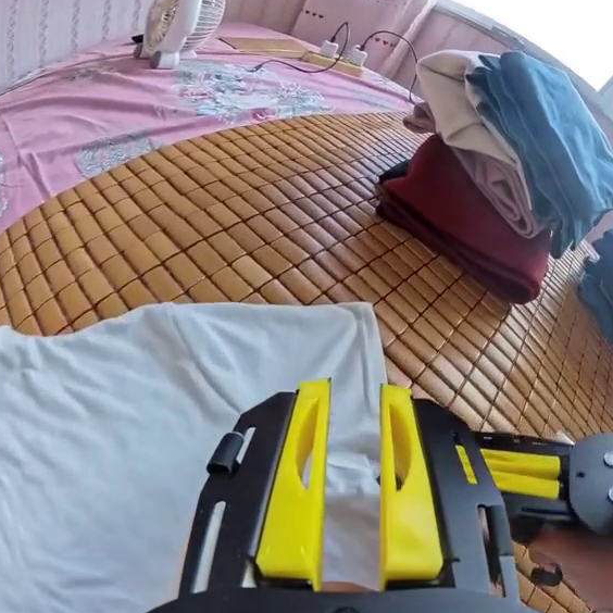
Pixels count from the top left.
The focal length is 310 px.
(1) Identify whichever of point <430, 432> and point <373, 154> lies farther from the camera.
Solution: Point <373, 154>
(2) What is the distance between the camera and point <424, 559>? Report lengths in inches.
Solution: 1.8 inches
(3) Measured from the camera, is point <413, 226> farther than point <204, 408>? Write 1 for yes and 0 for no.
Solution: 1
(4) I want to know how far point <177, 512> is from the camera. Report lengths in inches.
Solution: 7.4 inches
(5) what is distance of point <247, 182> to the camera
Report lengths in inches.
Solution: 16.8 inches
